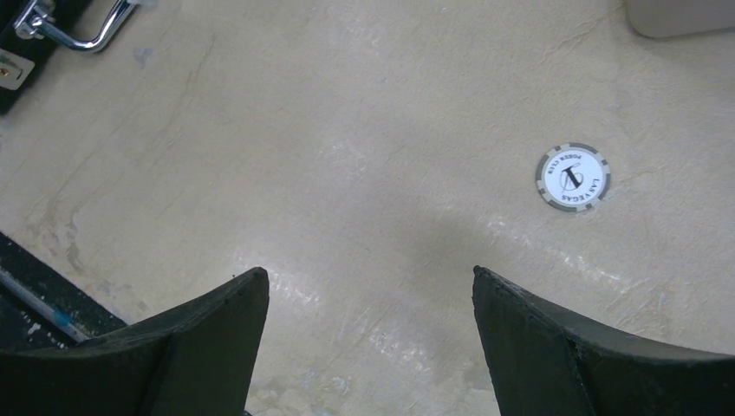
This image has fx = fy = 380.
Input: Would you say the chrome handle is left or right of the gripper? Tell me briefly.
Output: It's left for the chrome handle.
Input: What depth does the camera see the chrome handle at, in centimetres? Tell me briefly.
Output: 26.5 cm, roughly.
